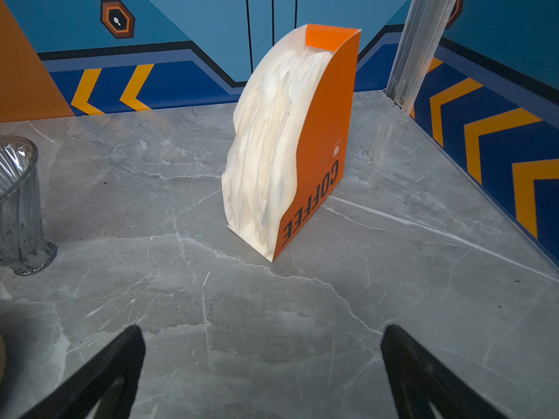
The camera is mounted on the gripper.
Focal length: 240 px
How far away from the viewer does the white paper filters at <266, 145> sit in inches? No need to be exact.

That's 7 inches.

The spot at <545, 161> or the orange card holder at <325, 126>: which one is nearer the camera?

The orange card holder at <325, 126> is closest.

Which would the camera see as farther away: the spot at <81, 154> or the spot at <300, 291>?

The spot at <81, 154>.

